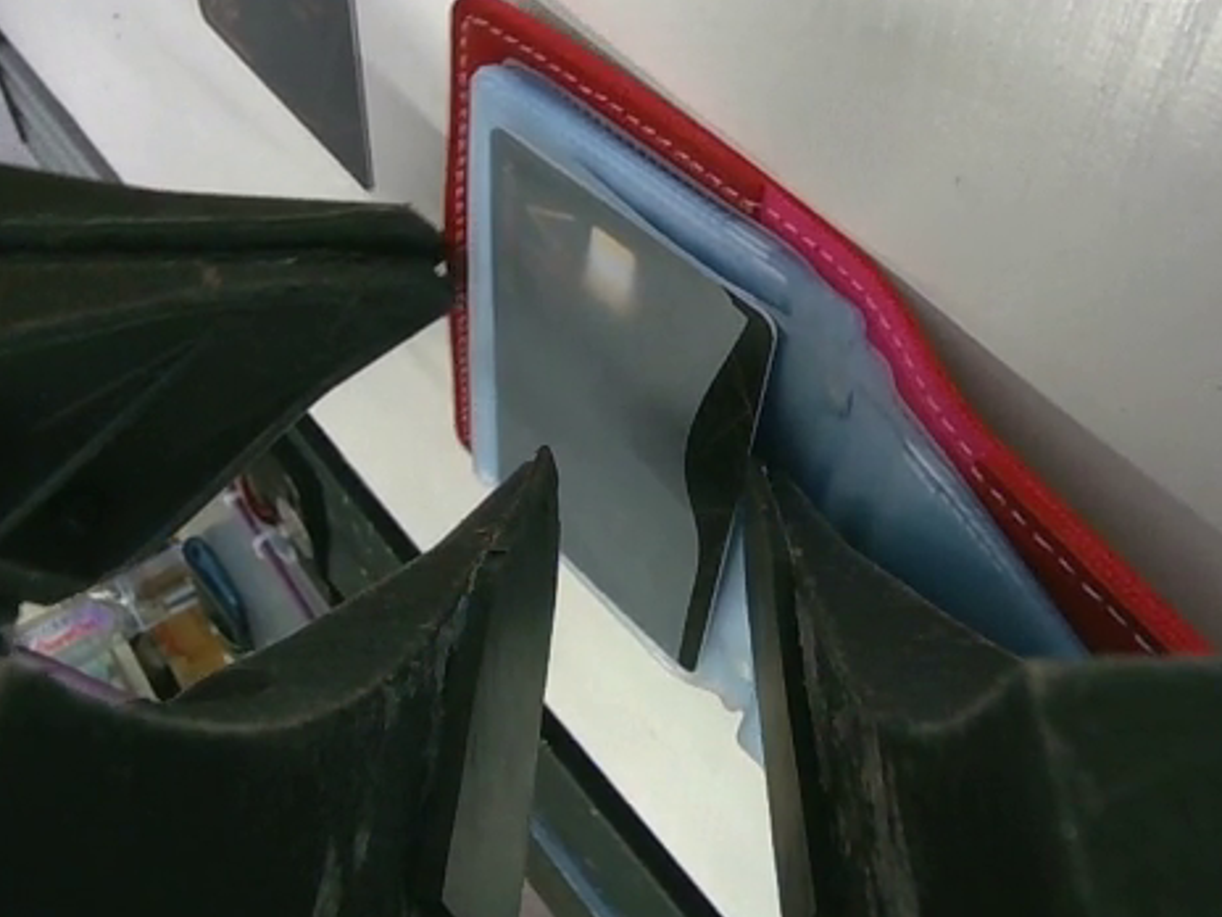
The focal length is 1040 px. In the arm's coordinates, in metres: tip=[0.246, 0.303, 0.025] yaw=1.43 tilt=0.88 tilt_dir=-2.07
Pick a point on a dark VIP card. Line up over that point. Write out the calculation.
Dark VIP card: at (630, 364)
Going straight down, the gripper lands at: (676, 468)
Error right in the picture ≈ -0.009 m
Error up in the picture ≈ 0.014 m
Picture right, in the arm's axes = (cos(yaw), sin(yaw)) = (cos(1.43), sin(1.43)) = (0.140, 0.990)
Picture up, in the arm's axes = (-sin(yaw), cos(yaw)) = (-0.990, 0.140)
Move = error right * picture right + error up * picture up = -0.009 * (0.140, 0.990) + 0.014 * (-0.990, 0.140) = (-0.015, -0.007) m
New position = tip + move = (0.246, 0.303) + (-0.015, -0.007) = (0.231, 0.296) m
Length of the move = sqrt((-0.015)^2 + (-0.007)^2) = 0.017 m
Lined up before the move (within 0.02 m)? 0.017 < 0.02, so yes
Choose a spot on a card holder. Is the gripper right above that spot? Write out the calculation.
Card holder: at (1104, 602)
Going straight down, the gripper lands at: (676, 468)
Error right in the picture ≈ 0.063 m
Error up in the picture ≈ 0.022 m (measured parallel to the ground, though from here the point appears below the landing spot)
Picture right, in the arm's axes = (cos(yaw), sin(yaw)) = (cos(1.43), sin(1.43)) = (0.140, 0.990)
Picture up, in the arm's axes = (-sin(yaw), cos(yaw)) = (-0.990, 0.140)
Move = error right * picture right + error up * picture up = 0.063 * (0.140, 0.990) + 0.022 * (-0.990, 0.140) = (-0.013, 0.065) m
New position = tip + move = (0.246, 0.303) + (-0.013, 0.065) = (0.233, 0.368) m
Length of the move = sqrt((-0.013)^2 + 0.065^2) = 0.066 m
Lined up (within 0.02 m)? 0.066 >= 0.02, so no
